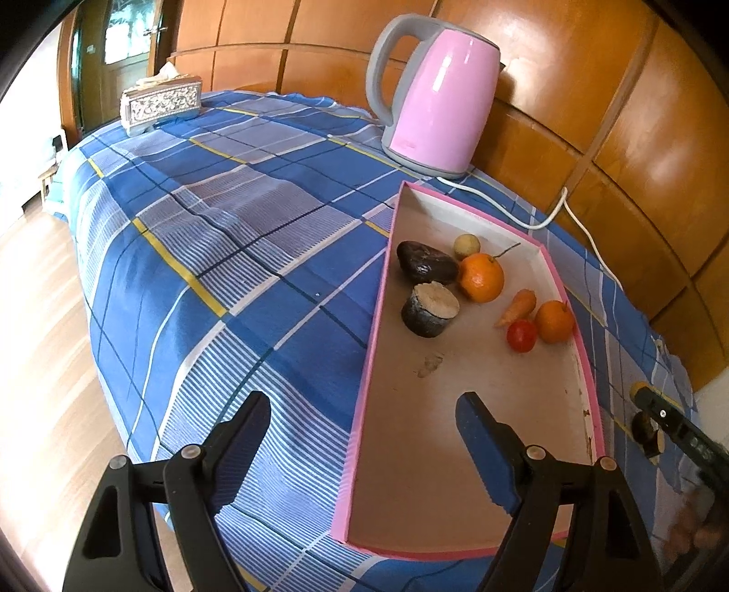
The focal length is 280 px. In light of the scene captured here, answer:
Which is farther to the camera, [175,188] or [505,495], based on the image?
[175,188]

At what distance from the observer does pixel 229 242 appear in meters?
0.20

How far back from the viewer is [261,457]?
14.0 centimetres

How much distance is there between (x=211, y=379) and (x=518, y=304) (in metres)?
0.24

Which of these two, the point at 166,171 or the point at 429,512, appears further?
the point at 166,171

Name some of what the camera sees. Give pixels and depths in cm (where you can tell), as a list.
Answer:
- tissue box (162, 103)
- pink-rimmed tray (372, 328)
- wooden floor (41, 319)
- dark avocado-like fruit (426, 262): 19.0 cm
- tomato (522, 336): 19.1 cm
- carrot (517, 308): 21.7 cm

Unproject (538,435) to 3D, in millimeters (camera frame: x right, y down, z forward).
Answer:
(131, 88, 163)

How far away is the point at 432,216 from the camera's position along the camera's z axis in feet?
0.94

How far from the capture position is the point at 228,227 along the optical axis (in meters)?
0.20

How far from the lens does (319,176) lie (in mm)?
297

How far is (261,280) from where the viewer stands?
18.4cm

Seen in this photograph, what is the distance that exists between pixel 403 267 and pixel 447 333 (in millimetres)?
58

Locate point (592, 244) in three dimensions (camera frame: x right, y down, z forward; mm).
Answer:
(440, -140, 386)

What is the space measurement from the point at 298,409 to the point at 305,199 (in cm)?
20.6

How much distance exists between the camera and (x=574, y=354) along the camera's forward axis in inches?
7.82

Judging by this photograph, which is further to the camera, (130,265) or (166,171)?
(166,171)

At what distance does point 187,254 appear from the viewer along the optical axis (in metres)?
0.18

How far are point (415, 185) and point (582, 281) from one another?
32.1 centimetres
